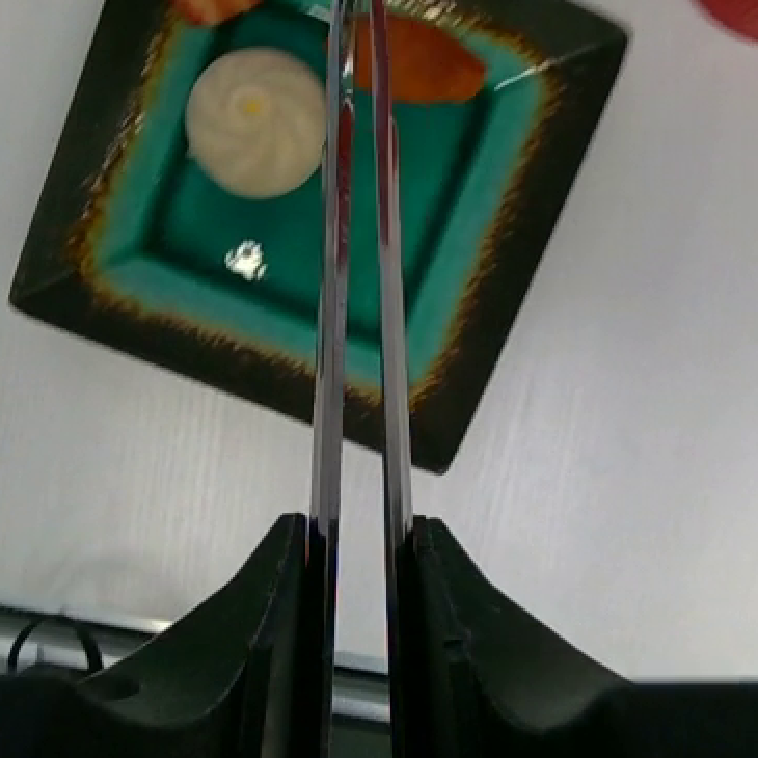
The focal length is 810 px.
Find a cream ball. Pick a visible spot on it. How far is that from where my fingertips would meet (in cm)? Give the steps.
Where the fingertips would meet: at (368, 540), depth: about 14.9 cm
Cream ball: at (258, 100), depth: about 31.6 cm
Ahead = object depth - fingertip depth = 31.6 - 14.9 = 16.7 cm
Right of the fingertips: about -4.5 cm
Down from the fingertips: about -15.0 cm
Straight-line distance = sqrt(ahead^2 + right^2 + down^2) = sqrt(16.7^2 + (-4.5)^2 + (-15.0)^2) = 22.9 cm
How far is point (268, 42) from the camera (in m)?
0.34
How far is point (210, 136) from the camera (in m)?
0.32
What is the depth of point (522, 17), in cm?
33.4
